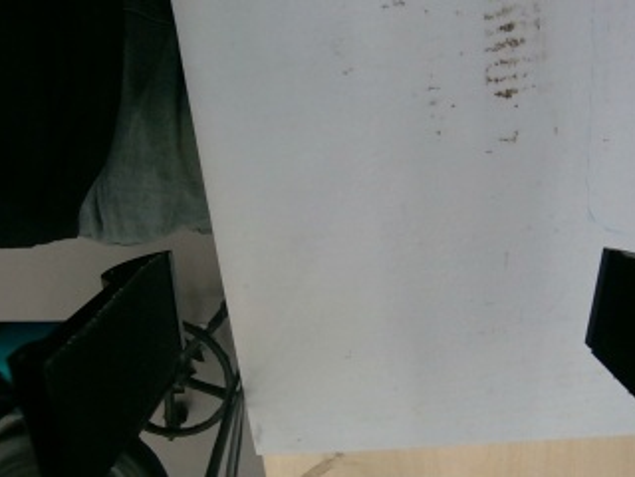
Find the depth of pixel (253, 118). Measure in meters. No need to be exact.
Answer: That's 0.33 meters.
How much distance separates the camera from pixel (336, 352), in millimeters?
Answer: 384 millimeters, roughly.
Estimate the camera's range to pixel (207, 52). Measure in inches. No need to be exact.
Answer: Close to 13 inches.
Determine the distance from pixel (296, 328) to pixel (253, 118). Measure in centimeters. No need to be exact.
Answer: 18 centimeters or so.
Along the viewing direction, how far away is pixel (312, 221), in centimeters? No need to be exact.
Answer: Around 35 centimeters.
